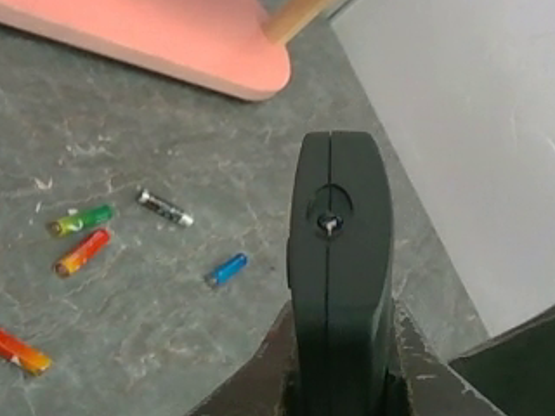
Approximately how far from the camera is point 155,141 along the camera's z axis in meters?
0.532

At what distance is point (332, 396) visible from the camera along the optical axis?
0.091 metres

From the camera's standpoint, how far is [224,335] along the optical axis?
471mm

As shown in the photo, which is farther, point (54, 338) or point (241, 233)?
point (241, 233)

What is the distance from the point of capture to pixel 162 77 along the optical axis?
587 mm

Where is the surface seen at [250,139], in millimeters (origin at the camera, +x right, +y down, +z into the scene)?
(-23, -62, 631)

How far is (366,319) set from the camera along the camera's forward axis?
0.271 feet

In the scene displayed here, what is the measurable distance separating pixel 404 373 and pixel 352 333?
21 millimetres

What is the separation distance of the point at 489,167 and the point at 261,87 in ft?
1.093

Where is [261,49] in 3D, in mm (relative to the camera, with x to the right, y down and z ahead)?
(-15, -155, 678)

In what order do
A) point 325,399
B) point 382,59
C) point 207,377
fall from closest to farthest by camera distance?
point 325,399, point 207,377, point 382,59

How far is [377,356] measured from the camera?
88mm

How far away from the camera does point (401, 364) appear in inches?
4.09

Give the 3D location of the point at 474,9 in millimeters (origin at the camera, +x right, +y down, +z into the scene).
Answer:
(249, -251, 844)

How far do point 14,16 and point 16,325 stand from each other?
0.696 ft

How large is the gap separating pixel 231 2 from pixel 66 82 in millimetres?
245

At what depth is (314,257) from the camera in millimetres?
86

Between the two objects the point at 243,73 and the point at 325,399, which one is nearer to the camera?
the point at 325,399

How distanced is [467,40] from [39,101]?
0.564 metres

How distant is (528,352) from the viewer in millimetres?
219

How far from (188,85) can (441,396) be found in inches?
21.33

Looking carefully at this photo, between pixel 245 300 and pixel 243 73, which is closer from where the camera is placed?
pixel 245 300

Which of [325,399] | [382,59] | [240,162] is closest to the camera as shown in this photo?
[325,399]
